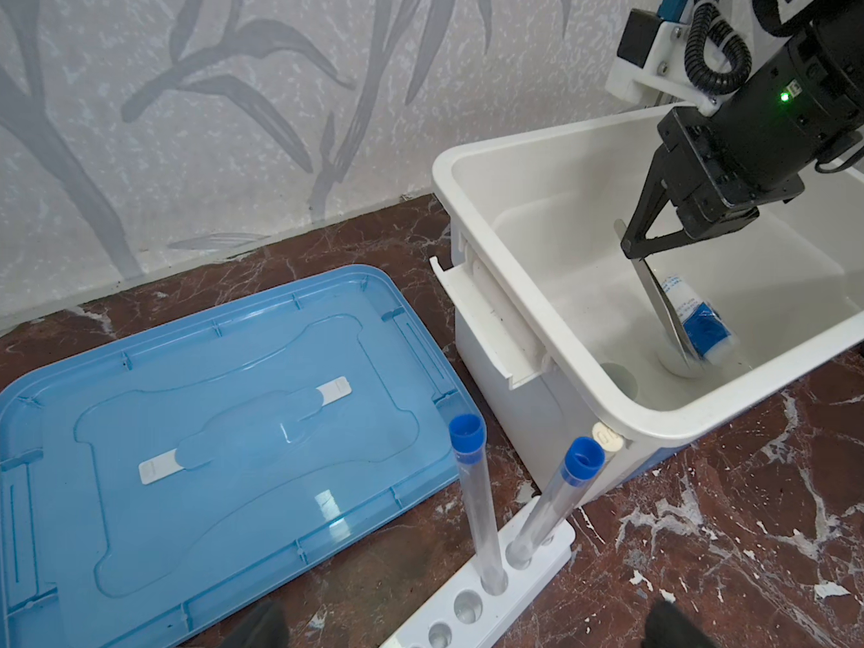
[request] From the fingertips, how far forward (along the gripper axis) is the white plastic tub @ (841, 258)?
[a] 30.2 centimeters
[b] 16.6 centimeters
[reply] a
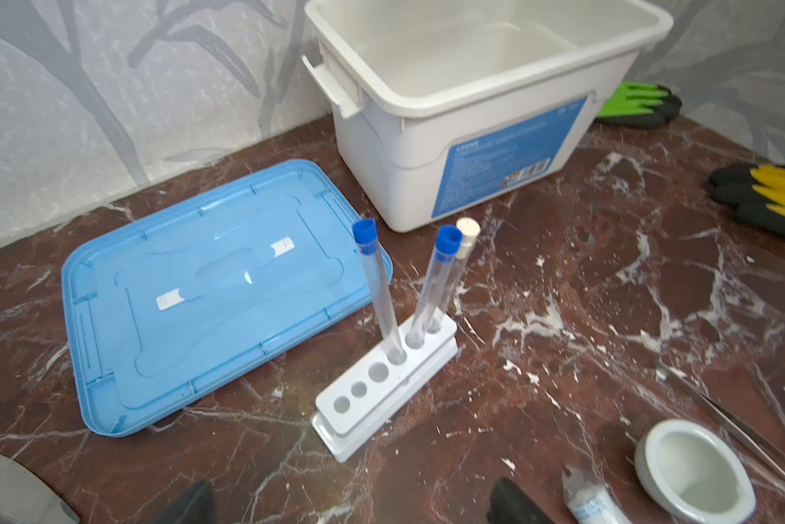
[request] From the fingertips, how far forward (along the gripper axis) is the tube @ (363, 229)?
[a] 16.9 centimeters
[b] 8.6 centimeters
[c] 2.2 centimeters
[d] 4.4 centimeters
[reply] a
